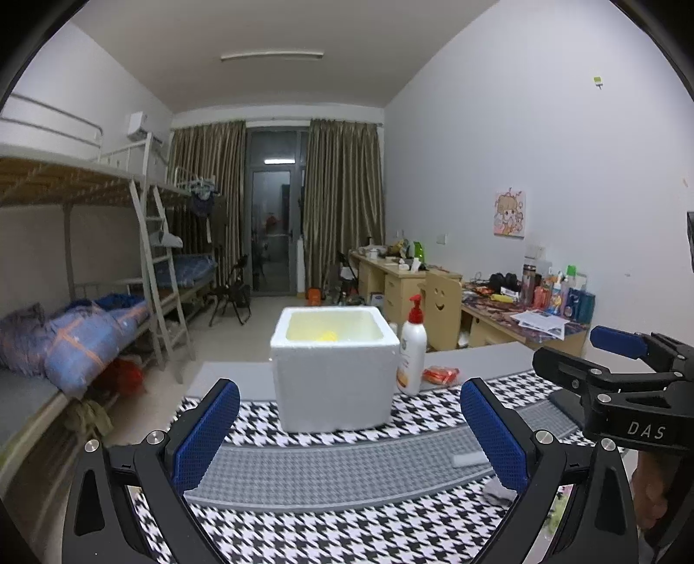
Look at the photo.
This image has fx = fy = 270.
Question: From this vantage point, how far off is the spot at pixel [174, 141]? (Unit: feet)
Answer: 9.5 feet

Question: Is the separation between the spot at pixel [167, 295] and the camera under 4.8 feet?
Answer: No

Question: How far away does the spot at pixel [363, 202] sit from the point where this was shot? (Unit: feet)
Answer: 12.4 feet

